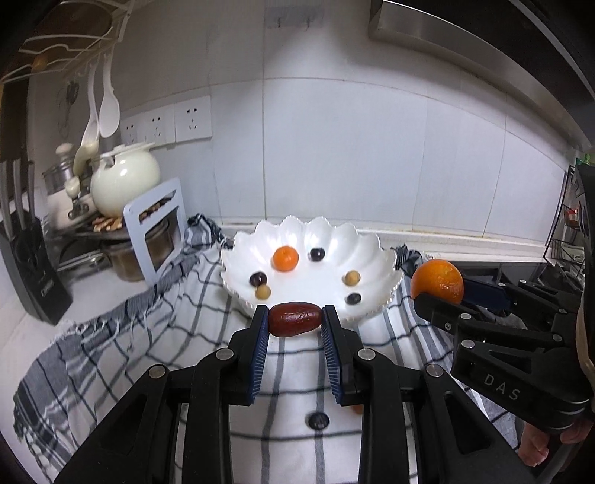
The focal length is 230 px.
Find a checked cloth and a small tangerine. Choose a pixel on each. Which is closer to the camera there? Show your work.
Checked cloth: at (123, 357), depth: about 23.2 cm
Small tangerine: at (285, 258), depth: about 39.9 cm
Comparison: 23.2 < 39.9
Answer: checked cloth
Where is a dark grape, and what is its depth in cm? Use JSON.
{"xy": [317, 420], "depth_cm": 18.6}
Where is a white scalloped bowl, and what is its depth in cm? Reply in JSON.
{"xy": [367, 245], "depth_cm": 41.4}
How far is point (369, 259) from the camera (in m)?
0.404
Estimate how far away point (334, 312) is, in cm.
11.3
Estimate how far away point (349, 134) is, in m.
0.391
